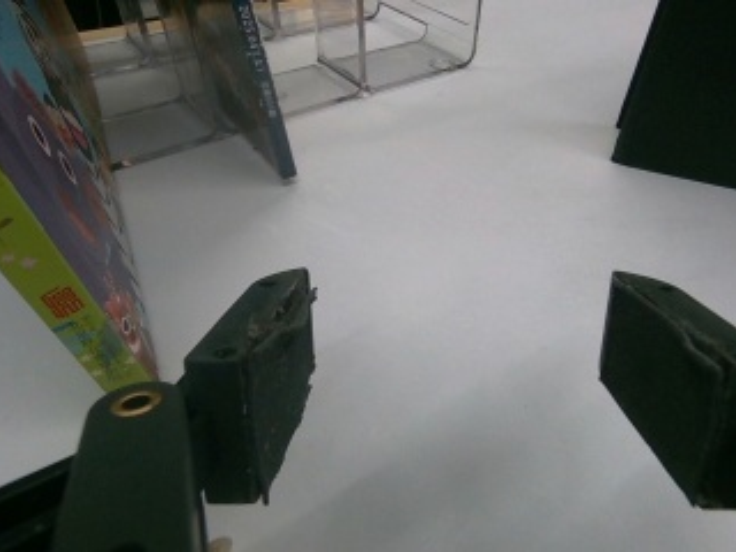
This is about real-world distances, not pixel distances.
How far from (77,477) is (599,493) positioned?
146 mm

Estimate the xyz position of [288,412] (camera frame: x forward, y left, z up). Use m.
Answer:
(0.084, 0.013, -0.023)

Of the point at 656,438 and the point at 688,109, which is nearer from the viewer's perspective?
the point at 656,438

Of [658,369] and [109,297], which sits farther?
[109,297]

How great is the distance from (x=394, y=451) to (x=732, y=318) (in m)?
0.153

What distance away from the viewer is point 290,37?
0.409 m

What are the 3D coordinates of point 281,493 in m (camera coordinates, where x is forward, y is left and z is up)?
(0.132, 0.022, -0.057)

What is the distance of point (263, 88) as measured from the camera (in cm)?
21.6

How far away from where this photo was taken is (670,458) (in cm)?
8.1

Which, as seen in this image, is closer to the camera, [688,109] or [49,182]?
[49,182]

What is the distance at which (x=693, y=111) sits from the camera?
23.7cm

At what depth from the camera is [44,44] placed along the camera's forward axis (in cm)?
21.2

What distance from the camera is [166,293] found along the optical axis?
0.199 meters

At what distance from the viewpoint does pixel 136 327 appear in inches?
6.62

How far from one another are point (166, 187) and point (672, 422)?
0.237 meters

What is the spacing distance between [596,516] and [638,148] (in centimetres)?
19.9

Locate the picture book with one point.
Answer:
[26,196]

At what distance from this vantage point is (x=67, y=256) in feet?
0.409
